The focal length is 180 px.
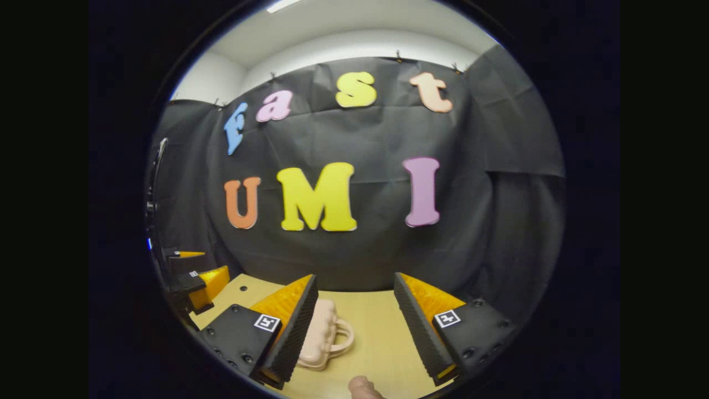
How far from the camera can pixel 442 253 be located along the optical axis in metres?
0.766

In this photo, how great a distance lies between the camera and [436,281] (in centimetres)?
78.7

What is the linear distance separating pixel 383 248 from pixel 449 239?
318 mm

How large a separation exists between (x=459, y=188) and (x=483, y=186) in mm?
147

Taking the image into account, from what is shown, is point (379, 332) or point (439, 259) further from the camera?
point (439, 259)

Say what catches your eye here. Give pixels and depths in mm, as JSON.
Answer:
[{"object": "looped handle", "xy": [345, 337], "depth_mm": 542}]

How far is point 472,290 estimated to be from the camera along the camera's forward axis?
824mm

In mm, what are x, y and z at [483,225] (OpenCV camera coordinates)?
(645, 50, 732)

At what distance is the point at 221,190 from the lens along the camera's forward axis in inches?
35.20

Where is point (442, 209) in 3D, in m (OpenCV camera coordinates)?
(0.397, -0.034, 0.744)

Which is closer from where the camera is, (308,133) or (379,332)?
(379,332)

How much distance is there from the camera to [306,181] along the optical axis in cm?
76.9

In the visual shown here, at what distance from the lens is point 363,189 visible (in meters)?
0.744

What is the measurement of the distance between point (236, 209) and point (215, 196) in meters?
0.235

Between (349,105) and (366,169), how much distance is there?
36.2 centimetres

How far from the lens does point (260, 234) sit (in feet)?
2.884

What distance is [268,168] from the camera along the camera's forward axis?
2.664 feet
